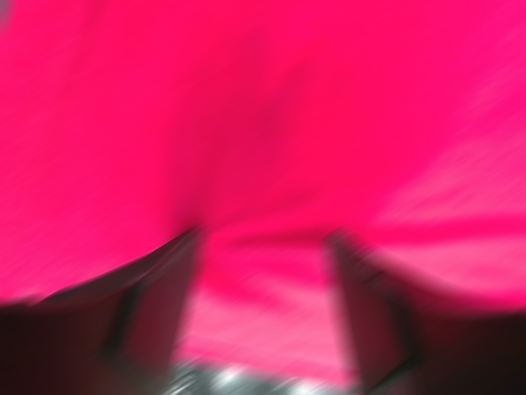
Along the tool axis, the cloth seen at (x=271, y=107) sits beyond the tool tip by three centimetres.
